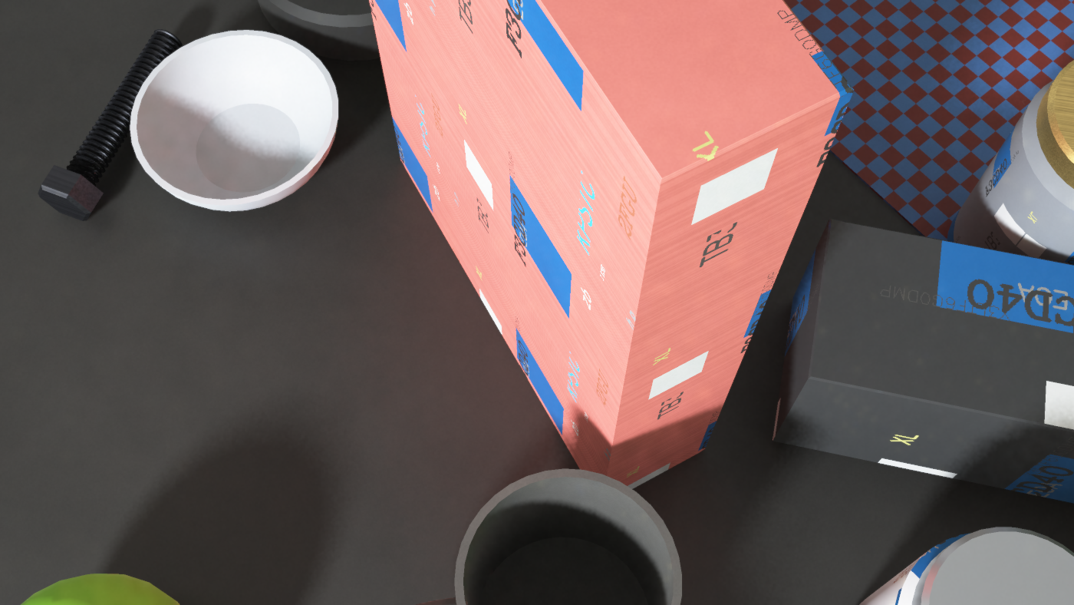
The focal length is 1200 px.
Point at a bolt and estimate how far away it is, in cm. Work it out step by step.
Location: (103, 137)
Edges: (58, 211), (170, 32)
Span in the image = sqrt((170 - 58)^2 + (211 - 32)^2) = 211 px
Actual span: about 10.6 cm
Depth = focal length * actual span / span in the image = 1200 * 10.6 / 211 = 60.3 cm
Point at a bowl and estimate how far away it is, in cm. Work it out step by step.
Location: (235, 120)
Edges: (130, 120), (337, 120)
Span in the image = 337 - 130 = 207 px
Actual span: about 9.6 cm
Depth = focal length * actual span / span in the image = 1200 * 9.6 / 207 = 55.7 cm
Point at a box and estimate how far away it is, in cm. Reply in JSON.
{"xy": [615, 192], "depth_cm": 29.8}
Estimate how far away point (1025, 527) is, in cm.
51.0
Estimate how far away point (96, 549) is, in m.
0.506
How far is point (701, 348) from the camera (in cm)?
38.9
